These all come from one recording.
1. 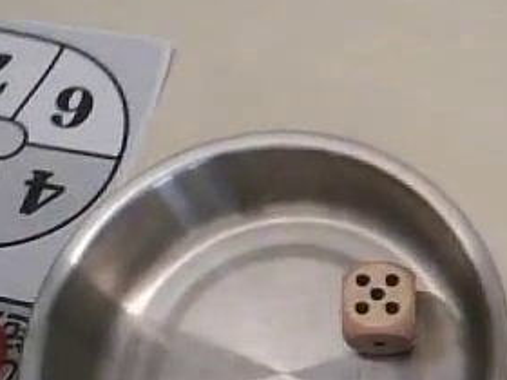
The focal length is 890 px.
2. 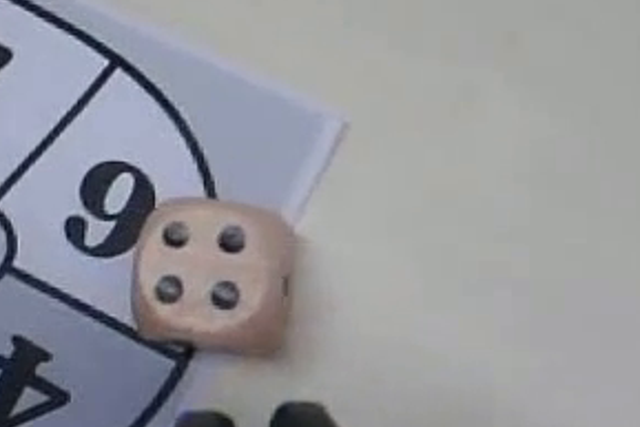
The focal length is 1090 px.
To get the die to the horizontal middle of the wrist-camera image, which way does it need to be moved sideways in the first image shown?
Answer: left
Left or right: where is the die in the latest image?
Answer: left
